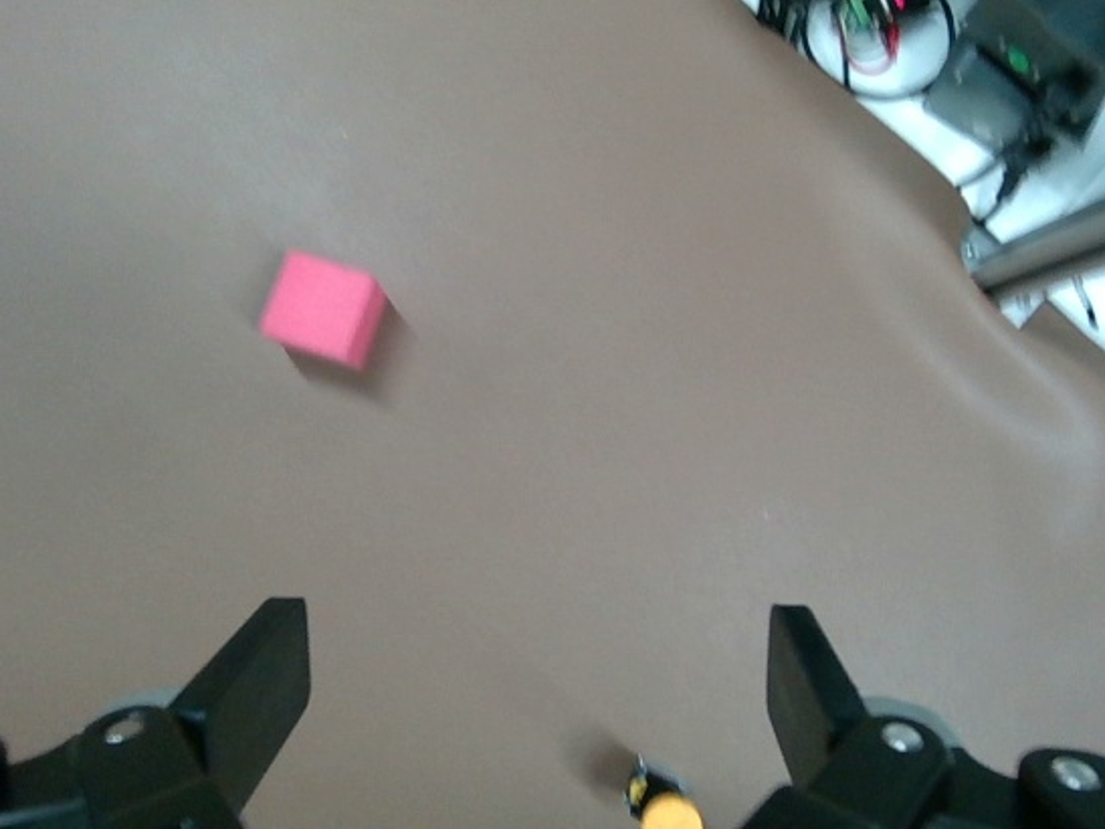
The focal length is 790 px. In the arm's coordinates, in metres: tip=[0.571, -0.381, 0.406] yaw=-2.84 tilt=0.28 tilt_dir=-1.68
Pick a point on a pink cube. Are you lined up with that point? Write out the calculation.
Pink cube: at (324, 312)
Going straight down, the gripper lands at: (512, 536)
Error right in the image ≈ -0.124 m
Error up in the image ≈ 0.152 m
Image right, in the arm's axes = (cos(yaw), sin(yaw)) = (cos(-2.84), sin(-2.84)) = (-0.955, -0.297)
Image up, in the arm's axes = (-sin(yaw), cos(yaw)) = (0.297, -0.955)
Move = error right × image right + error up × image up = -0.124 × (-0.955, -0.297) + 0.152 × (0.297, -0.955) = (0.164, -0.108) m
Target = tip + move = (0.571, -0.381) + (0.164, -0.108) = (0.735, -0.489) m
Length of the move = √(0.164² + (-0.108)²) = 0.196 m
Lined up (within 0.02 m)? 0.196 ≥ 0.02, so no
